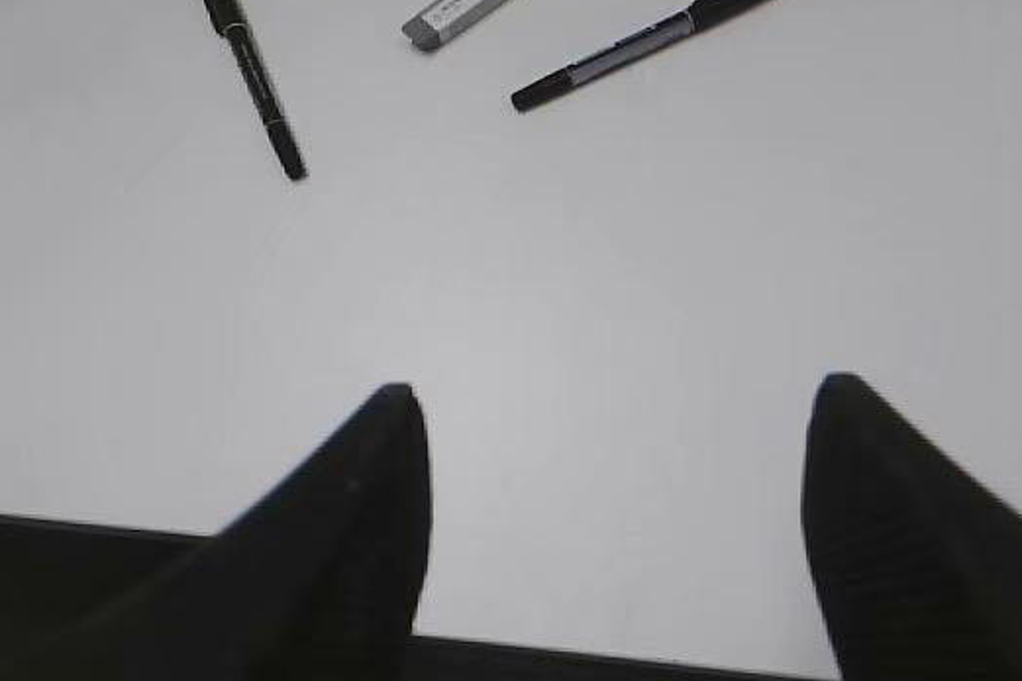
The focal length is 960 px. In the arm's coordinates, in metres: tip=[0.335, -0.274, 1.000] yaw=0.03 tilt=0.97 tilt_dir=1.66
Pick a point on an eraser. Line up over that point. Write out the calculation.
Eraser: at (465, 8)
Where the gripper would land: (668, 679)
Error right in the image ~ -0.081 m
Error up in the image ~ 0.285 m
Image right, in the arm's axes = (cos(yaw), sin(yaw)) = (cos(0.03), sin(0.03)) = (1.000, 0.030)
Image up, in the arm's axes = (-sin(yaw), cos(yaw)) = (-0.030, 1.000)
Move = error right * image right + error up * image up = -0.081 * (1.000, 0.030) + 0.285 * (-0.030, 1.000) = (-0.090, 0.283) m
Target = tip + move = (0.335, -0.274) + (-0.090, 0.283) = (0.245, 0.009) m
Length of the move = sqrt((-0.090)**2 + 0.283**2) = 0.297 m
Lined up already (within 0.02 m)? 0.297 >= 0.02, so no
